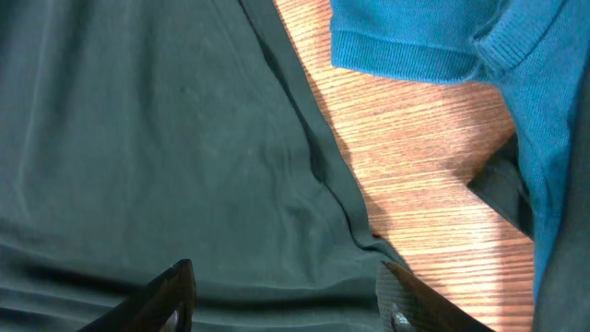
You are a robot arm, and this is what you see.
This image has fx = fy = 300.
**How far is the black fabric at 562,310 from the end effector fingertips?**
Approximately 17.7 centimeters.

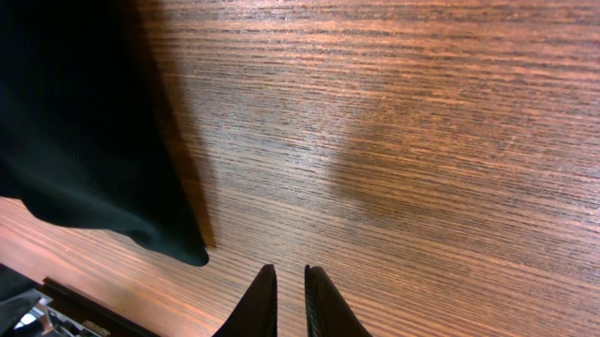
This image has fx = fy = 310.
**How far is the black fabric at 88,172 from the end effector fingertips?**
Approximately 8.9 centimeters.

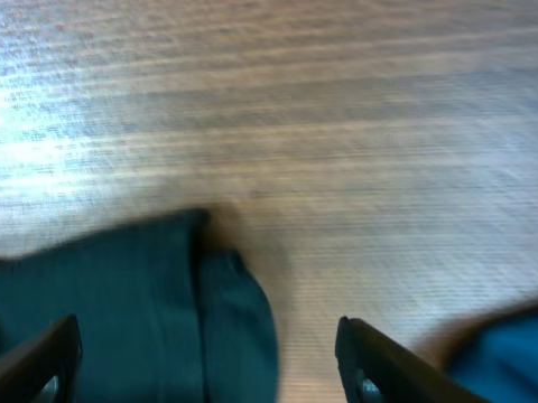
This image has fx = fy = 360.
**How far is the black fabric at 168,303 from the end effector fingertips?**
Approximately 4.8 centimeters.

